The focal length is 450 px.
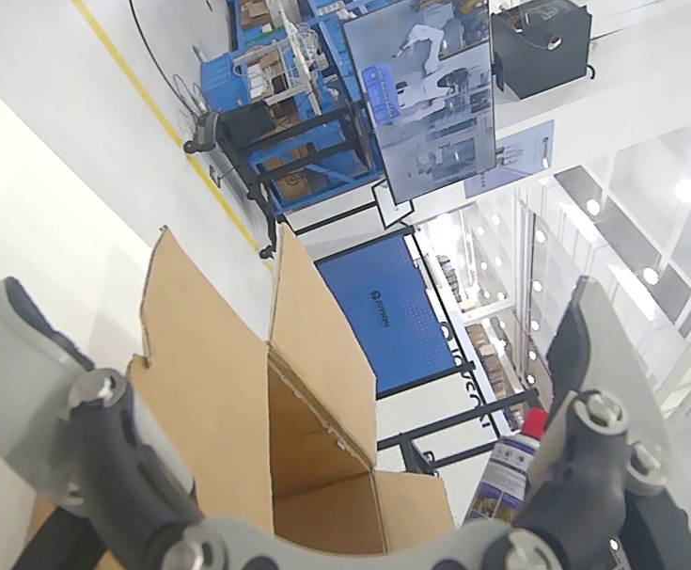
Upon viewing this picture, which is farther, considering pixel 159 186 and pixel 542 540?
pixel 159 186

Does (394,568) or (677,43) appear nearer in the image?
(394,568)

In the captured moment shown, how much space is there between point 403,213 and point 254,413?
11.486 ft

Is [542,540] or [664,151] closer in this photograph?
[542,540]

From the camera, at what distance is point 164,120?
7.556ft

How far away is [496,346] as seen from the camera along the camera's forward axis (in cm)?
555.7

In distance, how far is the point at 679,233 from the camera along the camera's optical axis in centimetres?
466.1

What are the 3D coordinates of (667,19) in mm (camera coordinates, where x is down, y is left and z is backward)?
(-2144, -2605, -3348)

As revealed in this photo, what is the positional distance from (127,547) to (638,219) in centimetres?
591.5

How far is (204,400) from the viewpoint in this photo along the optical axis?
0.645 ft

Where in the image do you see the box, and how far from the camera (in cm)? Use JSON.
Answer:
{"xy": [306, 406], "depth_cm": 38.3}

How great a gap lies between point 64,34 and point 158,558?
2165mm

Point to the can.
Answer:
(510, 469)

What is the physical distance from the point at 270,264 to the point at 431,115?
1.57 meters

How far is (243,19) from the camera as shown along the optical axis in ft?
13.38

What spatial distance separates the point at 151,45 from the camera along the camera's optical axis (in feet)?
8.10

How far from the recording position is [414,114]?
3.05 meters

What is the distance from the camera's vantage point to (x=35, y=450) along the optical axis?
0.271 ft

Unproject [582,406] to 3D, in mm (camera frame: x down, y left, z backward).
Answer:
(22, -44, -82)
